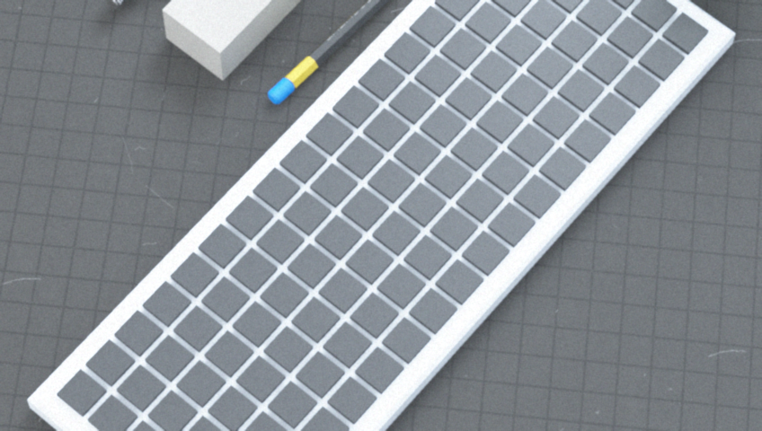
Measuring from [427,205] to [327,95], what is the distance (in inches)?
2.97

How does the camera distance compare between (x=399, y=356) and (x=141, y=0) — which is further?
(x=141, y=0)

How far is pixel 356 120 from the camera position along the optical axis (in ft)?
3.96

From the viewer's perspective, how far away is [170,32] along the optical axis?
123.4cm

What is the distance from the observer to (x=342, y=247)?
3.865 ft

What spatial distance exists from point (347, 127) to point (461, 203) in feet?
0.22

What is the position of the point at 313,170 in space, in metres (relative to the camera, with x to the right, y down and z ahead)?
(-0.032, -0.021, 1.195)

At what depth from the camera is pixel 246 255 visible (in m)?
1.18

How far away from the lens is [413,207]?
1.19 metres

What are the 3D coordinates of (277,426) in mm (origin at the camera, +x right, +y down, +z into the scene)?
(-46, 95, 1141)

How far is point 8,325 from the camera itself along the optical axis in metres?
1.18

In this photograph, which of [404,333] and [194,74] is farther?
[194,74]

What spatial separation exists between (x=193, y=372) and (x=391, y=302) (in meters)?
0.10

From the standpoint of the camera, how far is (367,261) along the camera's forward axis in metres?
1.18

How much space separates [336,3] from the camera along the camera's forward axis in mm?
1252

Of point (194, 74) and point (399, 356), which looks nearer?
point (399, 356)
